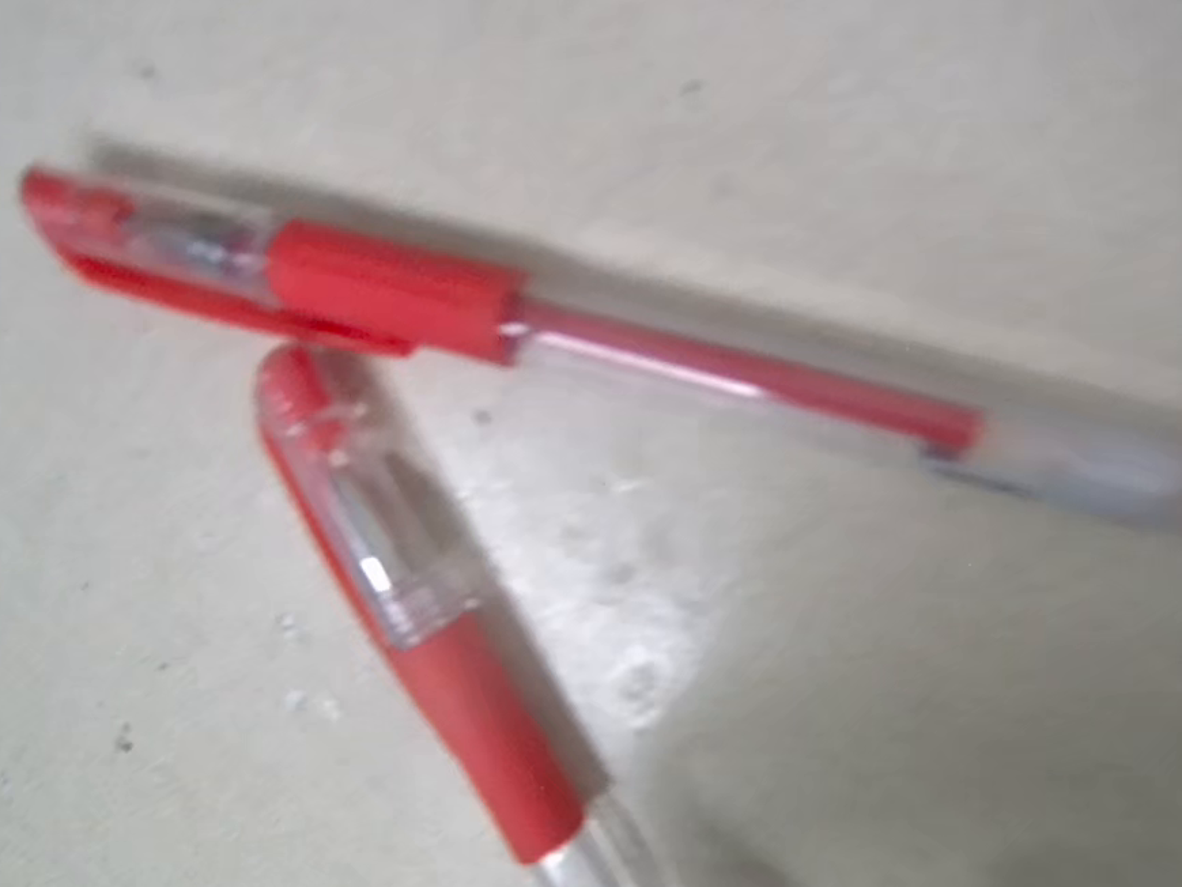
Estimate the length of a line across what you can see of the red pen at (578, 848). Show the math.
Real size ≈ 1.4 cm
Edge pixels: (534, 875), (627, 819)
Apparent size = √((627 − 534)² + (875 − 819)²) = 109 px
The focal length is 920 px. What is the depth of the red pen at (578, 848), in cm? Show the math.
Depth = focal length × real size / apparent size = 920 × 1.4 / 109 = 11.8 cm
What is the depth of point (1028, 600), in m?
0.101
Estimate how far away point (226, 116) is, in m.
0.114
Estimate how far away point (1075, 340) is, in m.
0.094
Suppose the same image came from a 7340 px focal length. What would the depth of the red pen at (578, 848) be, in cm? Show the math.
Depth = focal length × real size / apparent size = 7340 × 1.4 / 109 = 94.3 cm
